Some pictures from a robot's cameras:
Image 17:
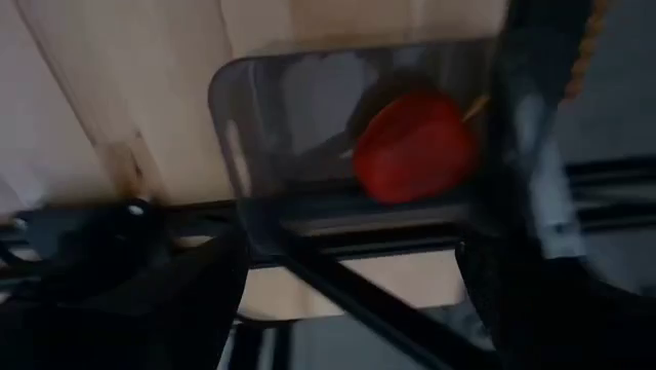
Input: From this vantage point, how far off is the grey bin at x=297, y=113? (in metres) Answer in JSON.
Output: {"result_m": 0.265}
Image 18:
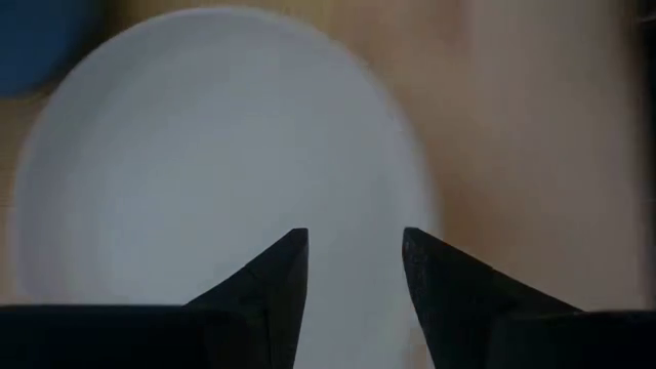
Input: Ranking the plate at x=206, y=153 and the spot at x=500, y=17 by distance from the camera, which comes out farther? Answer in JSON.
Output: {"result": "plate at x=206, y=153"}
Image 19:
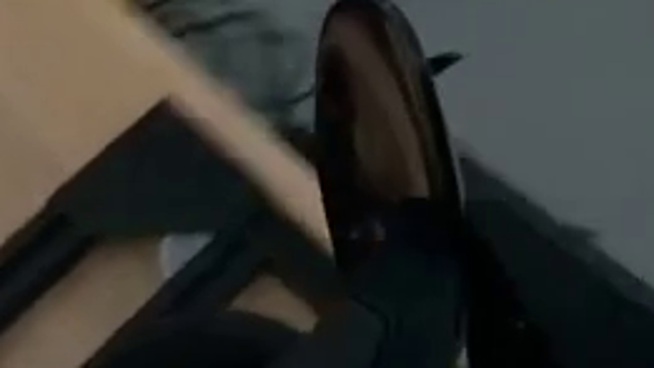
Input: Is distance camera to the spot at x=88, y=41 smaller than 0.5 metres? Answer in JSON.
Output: {"result": true}
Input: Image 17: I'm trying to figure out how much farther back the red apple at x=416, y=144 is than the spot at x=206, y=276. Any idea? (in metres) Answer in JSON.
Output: {"result_m": 0.141}
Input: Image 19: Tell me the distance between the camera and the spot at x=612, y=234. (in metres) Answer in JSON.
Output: {"result_m": 1.220}
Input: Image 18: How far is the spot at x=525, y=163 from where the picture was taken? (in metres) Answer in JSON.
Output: {"result_m": 0.132}
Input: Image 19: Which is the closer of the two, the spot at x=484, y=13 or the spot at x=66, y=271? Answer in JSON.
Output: {"result": "spot at x=66, y=271"}
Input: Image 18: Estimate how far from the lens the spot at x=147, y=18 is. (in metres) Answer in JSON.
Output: {"result_m": 0.164}
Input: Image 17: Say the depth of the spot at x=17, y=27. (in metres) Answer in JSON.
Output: {"result_m": 0.227}
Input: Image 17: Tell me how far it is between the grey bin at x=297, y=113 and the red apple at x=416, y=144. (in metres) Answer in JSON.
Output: {"result_m": 0.100}
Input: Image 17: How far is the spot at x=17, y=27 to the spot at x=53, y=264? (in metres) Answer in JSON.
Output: {"result_m": 0.202}
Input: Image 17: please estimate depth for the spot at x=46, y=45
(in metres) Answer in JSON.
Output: {"result_m": 0.234}
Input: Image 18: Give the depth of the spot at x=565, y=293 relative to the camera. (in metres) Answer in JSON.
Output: {"result_m": 0.128}
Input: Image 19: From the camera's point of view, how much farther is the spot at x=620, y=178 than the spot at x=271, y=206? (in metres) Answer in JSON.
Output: {"result_m": 0.939}
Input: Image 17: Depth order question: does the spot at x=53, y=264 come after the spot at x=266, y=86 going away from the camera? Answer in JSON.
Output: {"result": true}
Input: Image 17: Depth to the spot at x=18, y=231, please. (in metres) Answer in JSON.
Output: {"result_m": 0.300}
